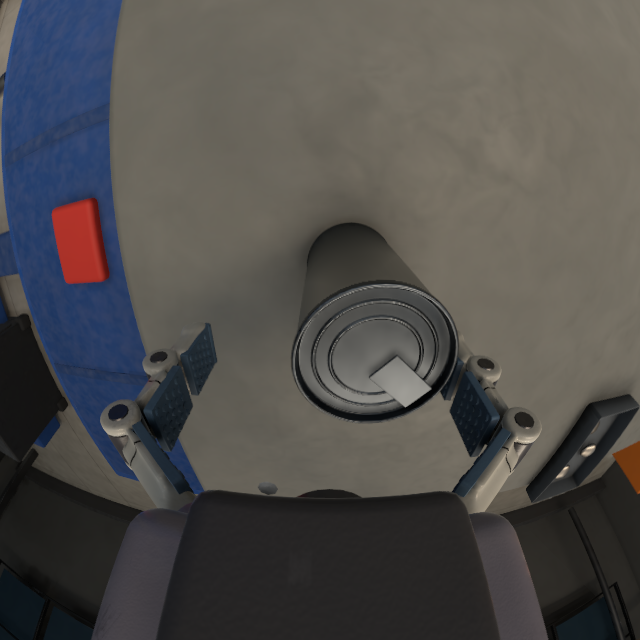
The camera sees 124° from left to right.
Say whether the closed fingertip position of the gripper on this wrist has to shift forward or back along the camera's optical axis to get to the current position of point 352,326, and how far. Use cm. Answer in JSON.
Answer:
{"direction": "back", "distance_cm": 4.1}

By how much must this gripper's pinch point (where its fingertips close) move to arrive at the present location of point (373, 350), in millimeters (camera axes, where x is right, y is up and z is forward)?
(18, 1, -36)

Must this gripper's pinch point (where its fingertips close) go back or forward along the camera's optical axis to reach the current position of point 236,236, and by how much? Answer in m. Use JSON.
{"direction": "forward", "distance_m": 0.059}

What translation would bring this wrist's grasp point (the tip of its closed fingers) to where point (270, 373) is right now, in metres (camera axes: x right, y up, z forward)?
(-0.045, -0.035, 0.115)

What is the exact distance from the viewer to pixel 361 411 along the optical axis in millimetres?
118

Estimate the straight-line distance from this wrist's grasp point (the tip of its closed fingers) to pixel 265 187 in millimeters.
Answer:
116

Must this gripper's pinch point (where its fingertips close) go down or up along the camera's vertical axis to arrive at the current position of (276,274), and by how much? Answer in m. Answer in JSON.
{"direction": "up", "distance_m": 0.045}

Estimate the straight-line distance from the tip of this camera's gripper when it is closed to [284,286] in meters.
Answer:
0.090

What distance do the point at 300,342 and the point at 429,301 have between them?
46 mm

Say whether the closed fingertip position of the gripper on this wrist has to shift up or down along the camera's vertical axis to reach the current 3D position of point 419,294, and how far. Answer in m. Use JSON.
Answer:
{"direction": "up", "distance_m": 0.020}

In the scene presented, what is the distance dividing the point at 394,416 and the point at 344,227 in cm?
12.0

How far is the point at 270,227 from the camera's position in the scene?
196 mm

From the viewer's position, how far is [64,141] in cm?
53.9

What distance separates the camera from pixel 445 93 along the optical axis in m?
0.148

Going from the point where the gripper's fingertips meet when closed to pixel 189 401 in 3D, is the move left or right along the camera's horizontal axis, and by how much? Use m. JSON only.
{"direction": "left", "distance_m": 0.055}

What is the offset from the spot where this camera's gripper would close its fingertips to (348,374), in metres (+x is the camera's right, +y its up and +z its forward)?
(0.009, -0.009, -0.030)

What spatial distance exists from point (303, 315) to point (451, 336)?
5.5 cm

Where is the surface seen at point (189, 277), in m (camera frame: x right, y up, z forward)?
(-0.101, 0.033, 0.213)

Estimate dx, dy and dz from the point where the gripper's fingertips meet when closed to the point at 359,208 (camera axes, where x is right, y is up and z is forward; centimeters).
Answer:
(2.5, 8.7, 5.0)

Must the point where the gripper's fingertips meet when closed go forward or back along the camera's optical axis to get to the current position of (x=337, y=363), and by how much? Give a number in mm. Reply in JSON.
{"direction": "back", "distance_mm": 33}
